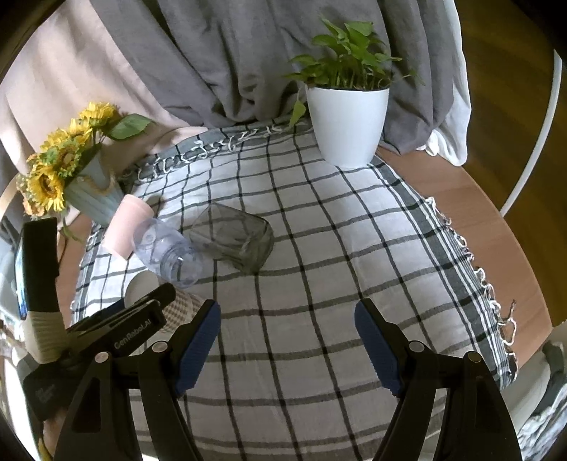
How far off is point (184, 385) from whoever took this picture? 5.9 cm
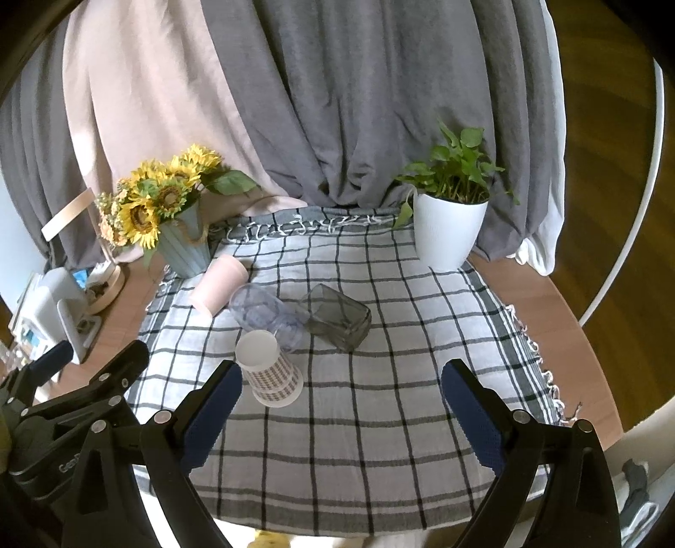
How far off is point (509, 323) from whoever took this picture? 36.6 cm
